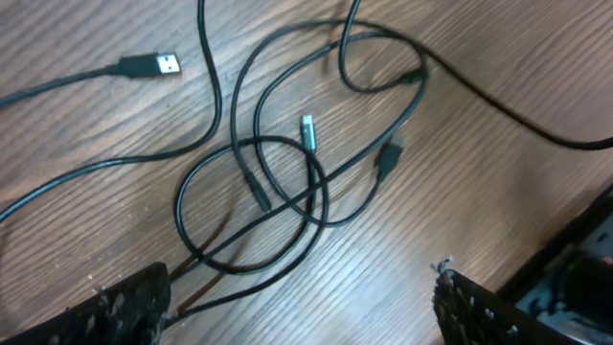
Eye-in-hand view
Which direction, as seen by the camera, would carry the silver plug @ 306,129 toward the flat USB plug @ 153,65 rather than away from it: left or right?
Left

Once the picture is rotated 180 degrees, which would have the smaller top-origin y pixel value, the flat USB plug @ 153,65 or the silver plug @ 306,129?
The silver plug

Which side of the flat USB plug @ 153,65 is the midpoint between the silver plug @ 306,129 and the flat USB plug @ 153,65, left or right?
Right

